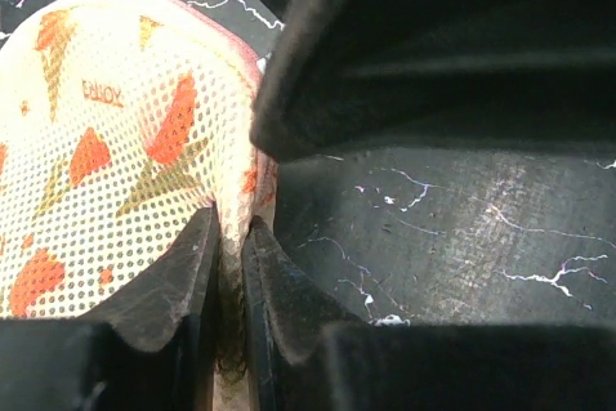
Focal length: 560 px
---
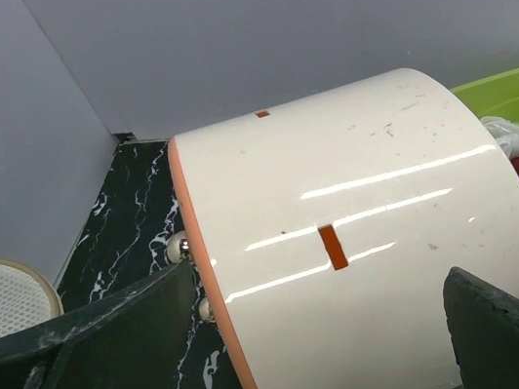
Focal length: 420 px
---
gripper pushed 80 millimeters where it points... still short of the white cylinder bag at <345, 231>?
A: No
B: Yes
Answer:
A
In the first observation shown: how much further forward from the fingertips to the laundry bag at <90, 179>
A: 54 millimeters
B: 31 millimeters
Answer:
B
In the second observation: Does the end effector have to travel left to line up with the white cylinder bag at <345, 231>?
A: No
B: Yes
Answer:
A
